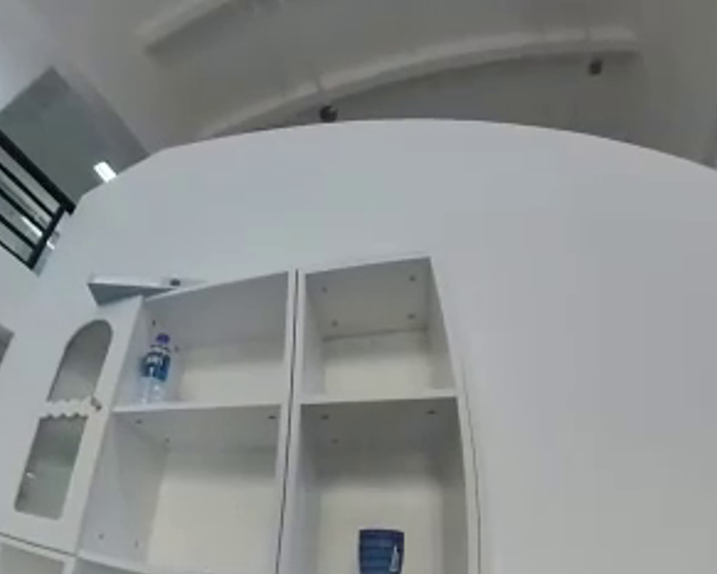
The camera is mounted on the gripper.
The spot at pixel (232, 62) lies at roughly 396.1 centimeters from the camera.
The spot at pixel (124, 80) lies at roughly 326.2 centimeters from the camera.
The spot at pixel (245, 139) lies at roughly 194.2 centimeters from the camera.
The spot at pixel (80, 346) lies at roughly 74.6 centimeters from the camera.
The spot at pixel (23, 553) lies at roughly 44.8 centimeters from the camera.
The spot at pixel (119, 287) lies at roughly 80.3 centimeters from the camera.
